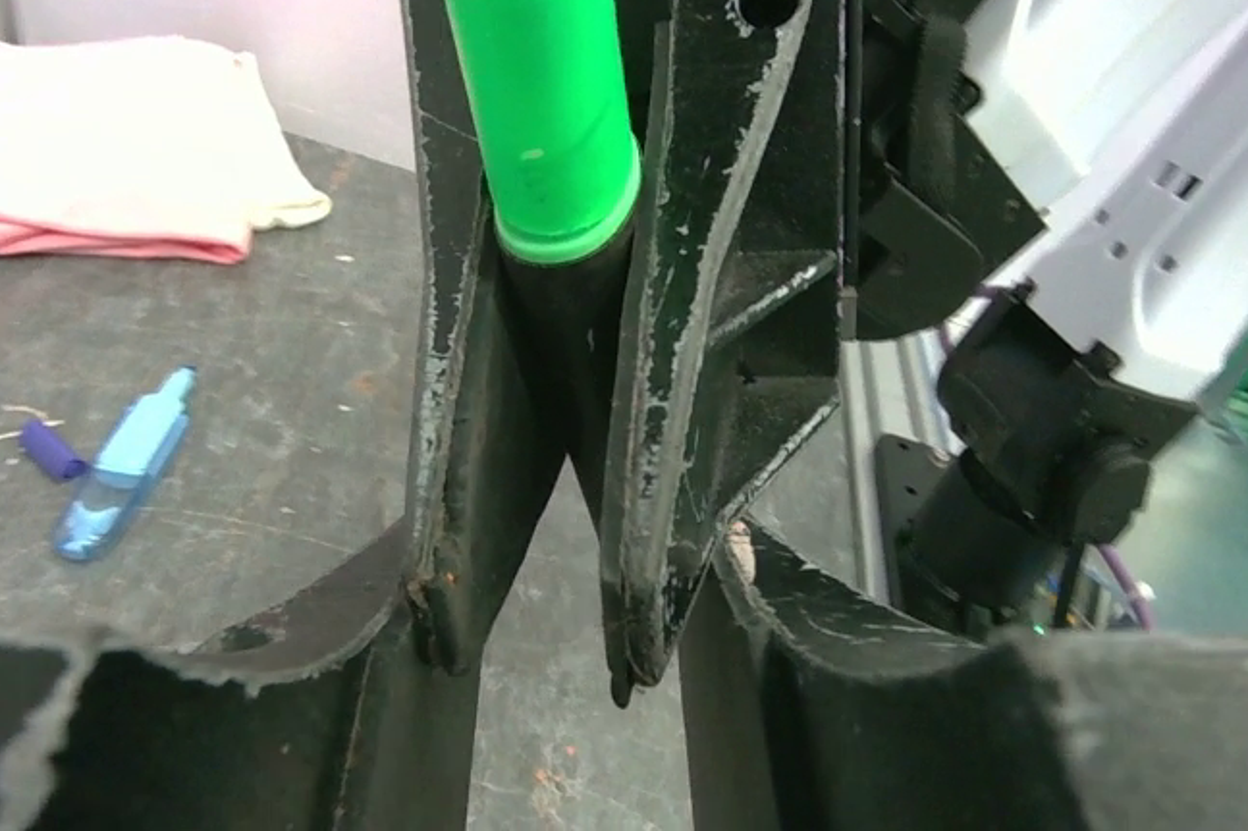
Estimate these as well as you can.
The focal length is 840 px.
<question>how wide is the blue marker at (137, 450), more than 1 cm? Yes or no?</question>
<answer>yes</answer>
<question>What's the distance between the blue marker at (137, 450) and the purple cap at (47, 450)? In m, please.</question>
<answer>Looks like 0.035 m.</answer>
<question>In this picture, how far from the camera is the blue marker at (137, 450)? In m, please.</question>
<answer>It's roughly 0.345 m from the lens.</answer>
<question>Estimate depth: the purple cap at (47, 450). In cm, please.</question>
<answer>It's about 33.9 cm away.</answer>
